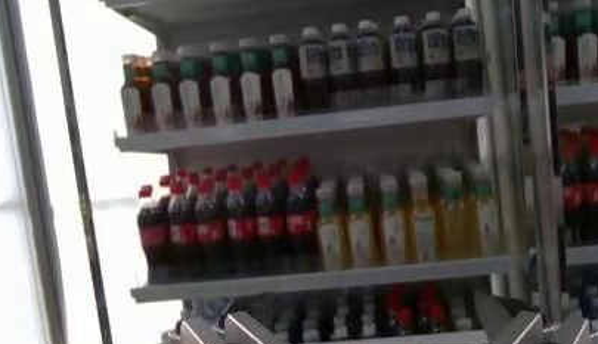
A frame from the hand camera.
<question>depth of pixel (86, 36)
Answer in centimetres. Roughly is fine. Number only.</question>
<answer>181</answer>
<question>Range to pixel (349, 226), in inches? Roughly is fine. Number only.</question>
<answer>44</answer>
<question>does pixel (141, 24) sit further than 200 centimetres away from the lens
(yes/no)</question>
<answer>no</answer>
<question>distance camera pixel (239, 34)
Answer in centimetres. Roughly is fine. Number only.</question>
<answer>144</answer>
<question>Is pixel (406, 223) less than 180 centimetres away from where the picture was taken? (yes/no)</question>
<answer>yes</answer>
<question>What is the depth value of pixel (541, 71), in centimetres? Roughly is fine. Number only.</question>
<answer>91</answer>
